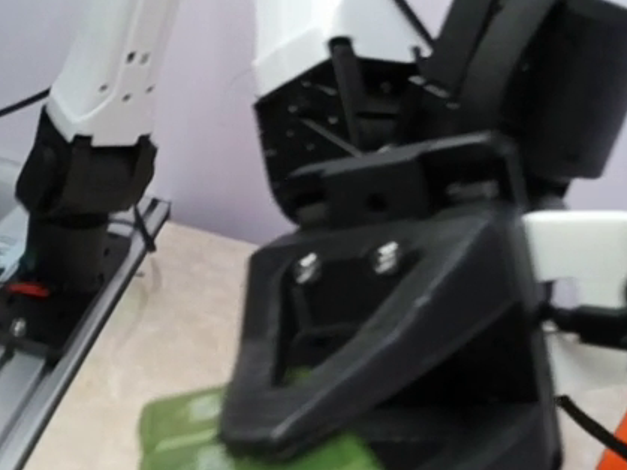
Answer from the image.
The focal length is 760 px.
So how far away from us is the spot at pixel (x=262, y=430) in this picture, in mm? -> ~126 millimetres.
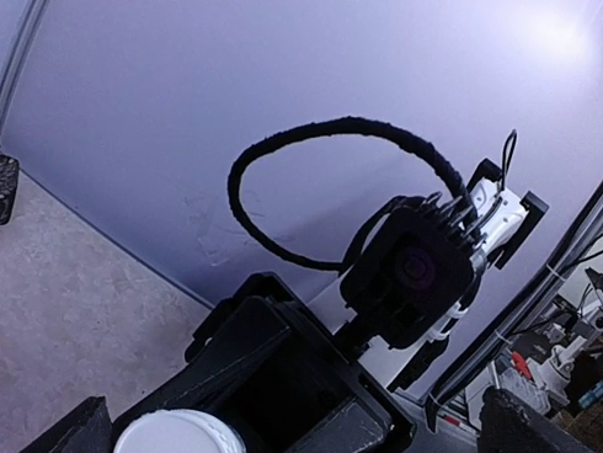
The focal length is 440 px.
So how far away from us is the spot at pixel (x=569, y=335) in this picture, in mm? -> ~1162 millimetres.
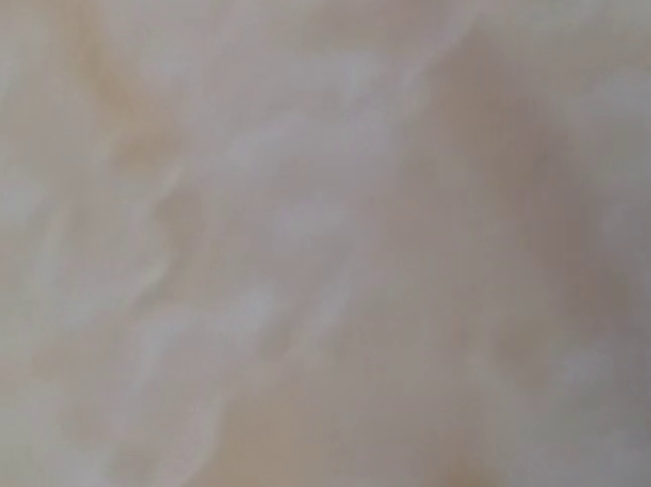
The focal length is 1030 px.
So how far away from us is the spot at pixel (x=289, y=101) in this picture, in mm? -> ~177 millimetres.
